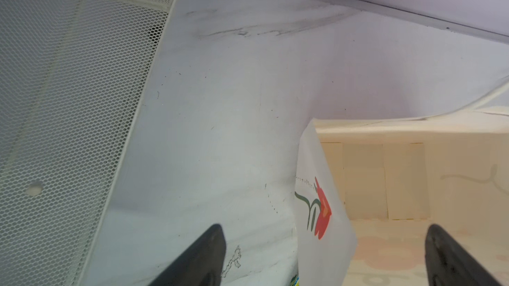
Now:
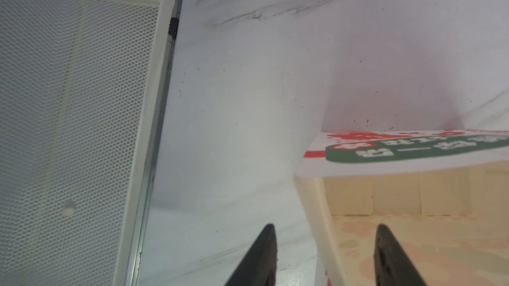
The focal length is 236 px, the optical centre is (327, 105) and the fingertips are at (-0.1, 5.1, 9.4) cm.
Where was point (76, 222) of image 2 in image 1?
[40, 203]
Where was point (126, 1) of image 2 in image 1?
[130, 1]
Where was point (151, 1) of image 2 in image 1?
[154, 4]
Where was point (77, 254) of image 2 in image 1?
[36, 238]
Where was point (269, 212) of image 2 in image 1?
[236, 216]
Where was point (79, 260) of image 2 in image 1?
[36, 244]
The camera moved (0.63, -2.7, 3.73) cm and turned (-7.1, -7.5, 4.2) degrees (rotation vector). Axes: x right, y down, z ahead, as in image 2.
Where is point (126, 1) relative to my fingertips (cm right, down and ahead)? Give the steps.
Match in image 1: (130, 1)
Lens distortion: small
Corrected for the turn = (130, 1) rotated by (7.1, 7.5, -4.2) degrees = (161, -10)
Parallax in x = 161 − 126 = 35 px
Pixels from centre = 161 − 327 = -166 px
Depth = (focal length × move right − pixels from centre × move ahead) ÷ parallax = (236 × 0.63 − (-166) × 3.73) ÷ 35 = (148.68 − (-619.18)) ÷ 35 = 767.86 ÷ 35 = 21.9 cm
Right of the camera ≈ -18.6 cm
Down from the camera ≈ -9.0 cm
From the fingertips = (right, down, depth) − fingertips = (-18.6, -9.0, 21.9) − (-0.1, 5.1, 9.4) = (-18.5, -14.1, 12.5) cm
If I closed now, would that point be between the fingertips? no
